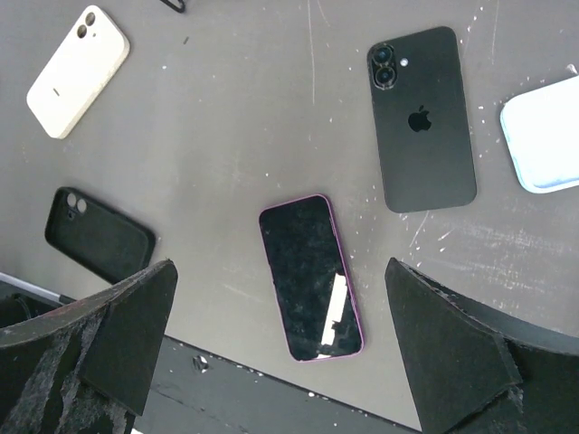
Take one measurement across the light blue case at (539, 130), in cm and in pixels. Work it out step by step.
True size ≈ 7.9 cm
Edge pixels: (539, 89), (539, 193)
Size in the image = 193 − 89 = 104 px
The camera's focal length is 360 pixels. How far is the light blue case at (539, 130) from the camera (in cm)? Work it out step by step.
Depth = focal length × true size ÷ size in the image = 360 × 7.9 ÷ 104 = 27.3 cm
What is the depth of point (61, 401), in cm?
7.3
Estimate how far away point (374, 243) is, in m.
0.31
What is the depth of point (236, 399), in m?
0.35
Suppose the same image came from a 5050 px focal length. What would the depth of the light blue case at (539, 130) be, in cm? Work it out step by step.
Depth = focal length × true size ÷ size in the image = 5050 × 7.9 ÷ 104 = 383.6 cm
